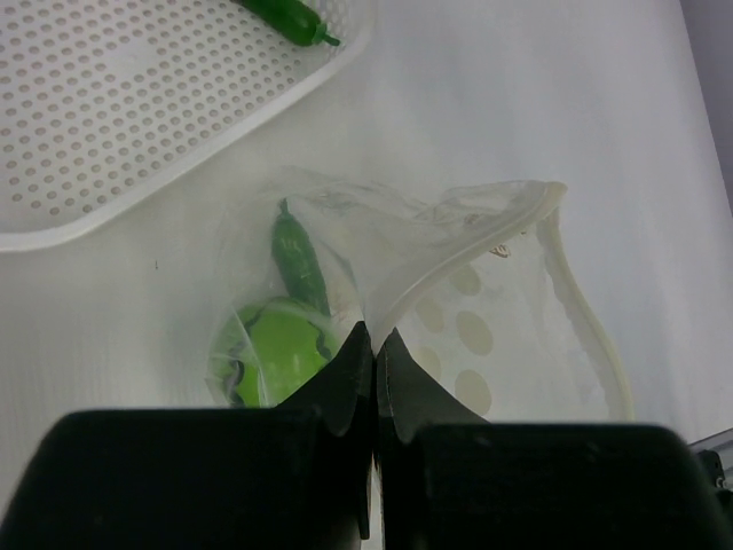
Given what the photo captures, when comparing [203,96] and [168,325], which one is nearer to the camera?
[168,325]

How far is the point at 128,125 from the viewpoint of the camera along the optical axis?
0.35 meters

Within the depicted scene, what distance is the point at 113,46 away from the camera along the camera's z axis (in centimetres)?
35.4

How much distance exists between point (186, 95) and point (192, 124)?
0.084 ft

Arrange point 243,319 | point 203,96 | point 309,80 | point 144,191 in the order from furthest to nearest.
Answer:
point 203,96 > point 243,319 > point 309,80 > point 144,191

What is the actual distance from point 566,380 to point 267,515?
1.646ft

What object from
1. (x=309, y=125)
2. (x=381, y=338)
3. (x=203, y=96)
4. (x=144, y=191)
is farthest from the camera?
(x=309, y=125)

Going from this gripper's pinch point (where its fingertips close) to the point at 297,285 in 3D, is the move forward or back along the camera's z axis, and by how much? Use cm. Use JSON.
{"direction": "forward", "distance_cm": 20.6}

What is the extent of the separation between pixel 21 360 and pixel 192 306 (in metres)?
0.12

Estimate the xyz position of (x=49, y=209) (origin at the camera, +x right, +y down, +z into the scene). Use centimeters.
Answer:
(-23.5, -4.8, 32.2)

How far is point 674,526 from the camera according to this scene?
29mm

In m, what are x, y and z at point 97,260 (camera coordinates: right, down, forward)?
(-0.205, -0.011, 0.331)

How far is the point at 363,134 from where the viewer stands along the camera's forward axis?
1.412ft

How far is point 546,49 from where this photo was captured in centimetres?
54.2

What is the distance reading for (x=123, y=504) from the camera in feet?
0.10

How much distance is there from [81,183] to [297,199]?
6.43 inches

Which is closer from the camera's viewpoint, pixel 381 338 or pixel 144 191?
pixel 381 338

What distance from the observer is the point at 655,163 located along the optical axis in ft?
1.92

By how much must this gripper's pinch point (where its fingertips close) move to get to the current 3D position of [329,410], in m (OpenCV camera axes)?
(-0.008, 0.004, -0.071)

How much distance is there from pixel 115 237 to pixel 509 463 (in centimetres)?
37.1

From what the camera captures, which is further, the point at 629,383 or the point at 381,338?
the point at 629,383

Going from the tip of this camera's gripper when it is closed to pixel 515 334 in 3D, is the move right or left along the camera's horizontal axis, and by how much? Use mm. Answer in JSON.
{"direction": "right", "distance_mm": 146}

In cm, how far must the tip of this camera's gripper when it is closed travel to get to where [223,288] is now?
24.4

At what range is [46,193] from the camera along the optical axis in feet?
1.06

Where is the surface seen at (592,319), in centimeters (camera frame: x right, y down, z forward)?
(24.7, 4.9, 49.9)

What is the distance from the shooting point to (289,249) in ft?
1.20

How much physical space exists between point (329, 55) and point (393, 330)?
36.3cm
